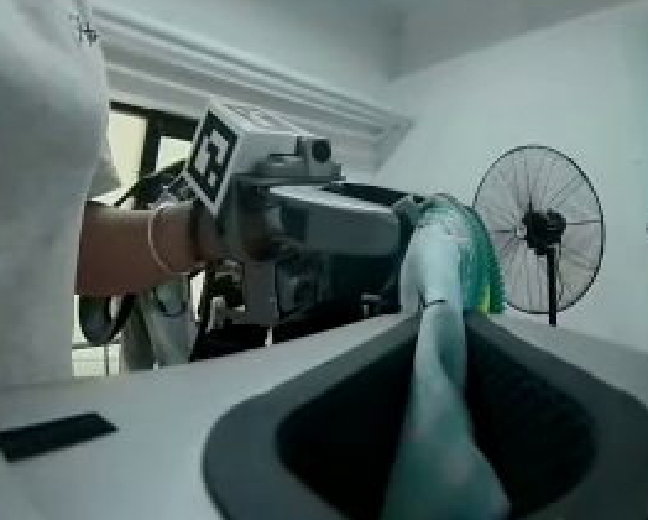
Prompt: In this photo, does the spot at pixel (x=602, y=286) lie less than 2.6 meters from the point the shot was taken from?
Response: Yes.

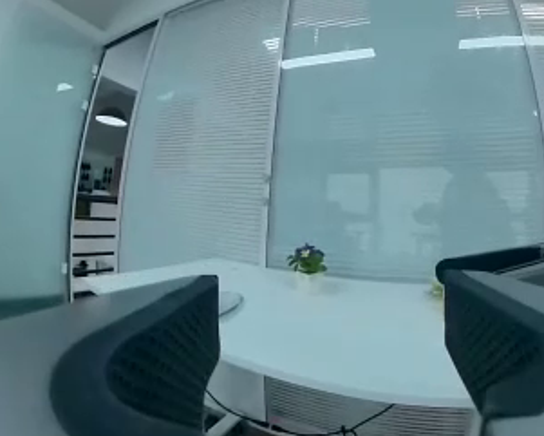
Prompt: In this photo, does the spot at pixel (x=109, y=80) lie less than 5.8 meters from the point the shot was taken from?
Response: Yes.

